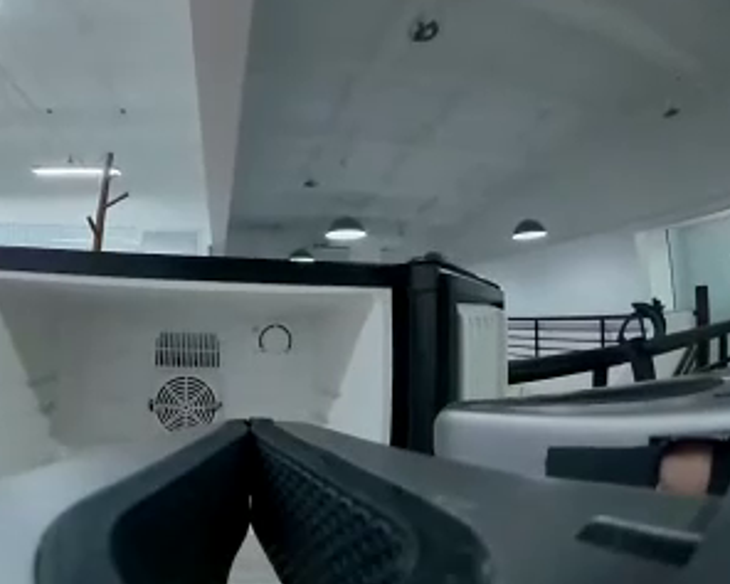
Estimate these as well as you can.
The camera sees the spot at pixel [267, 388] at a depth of 48.4 centimeters.
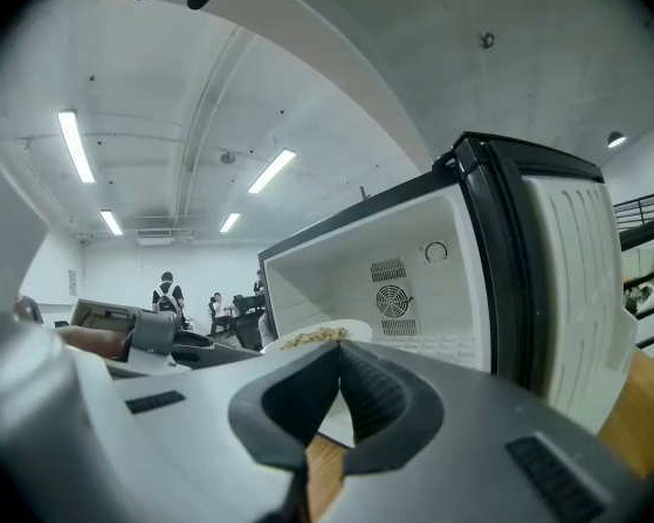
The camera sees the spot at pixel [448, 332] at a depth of 30.6 centimeters.
